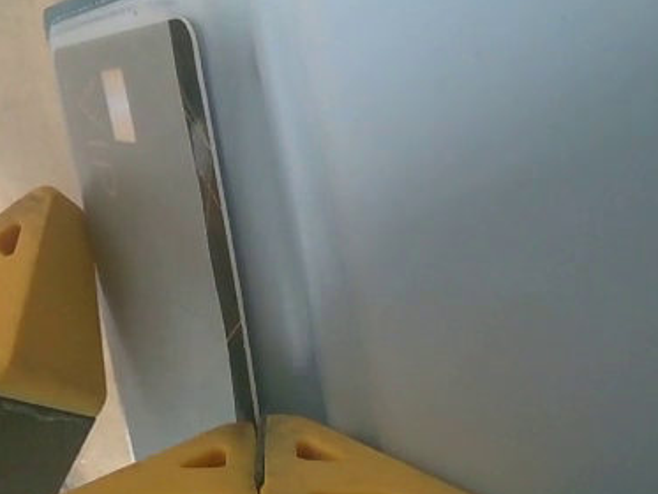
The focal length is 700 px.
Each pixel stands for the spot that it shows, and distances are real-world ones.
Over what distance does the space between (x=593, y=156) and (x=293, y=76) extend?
3.7 centimetres

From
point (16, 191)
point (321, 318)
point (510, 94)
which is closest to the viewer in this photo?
point (510, 94)

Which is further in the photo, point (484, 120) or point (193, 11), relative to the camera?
point (193, 11)

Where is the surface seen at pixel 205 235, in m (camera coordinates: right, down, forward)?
(-0.018, -0.002, 0.100)

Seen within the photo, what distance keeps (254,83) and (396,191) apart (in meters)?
0.025

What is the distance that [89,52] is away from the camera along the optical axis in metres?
0.115

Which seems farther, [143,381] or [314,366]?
[143,381]

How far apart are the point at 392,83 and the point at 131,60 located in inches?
2.00

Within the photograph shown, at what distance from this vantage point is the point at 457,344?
76mm

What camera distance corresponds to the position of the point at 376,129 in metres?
0.075

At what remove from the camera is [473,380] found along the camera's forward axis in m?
0.077

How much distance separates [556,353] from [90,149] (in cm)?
9.0

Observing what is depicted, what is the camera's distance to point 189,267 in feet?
0.350

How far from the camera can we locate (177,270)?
11.0 cm

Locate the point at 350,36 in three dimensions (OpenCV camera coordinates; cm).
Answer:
(0.2, -2.2, 7.3)

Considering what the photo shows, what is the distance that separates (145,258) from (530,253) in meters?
0.073

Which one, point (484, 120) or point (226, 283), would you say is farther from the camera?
point (226, 283)

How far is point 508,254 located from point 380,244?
0.017 m

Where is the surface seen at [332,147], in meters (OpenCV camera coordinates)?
(0.000, -0.012, 0.081)

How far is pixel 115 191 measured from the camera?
12.0 cm

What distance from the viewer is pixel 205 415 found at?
0.117m

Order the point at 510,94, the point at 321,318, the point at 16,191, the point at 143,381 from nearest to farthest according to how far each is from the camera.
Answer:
the point at 510,94
the point at 321,318
the point at 143,381
the point at 16,191

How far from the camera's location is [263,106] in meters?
0.087
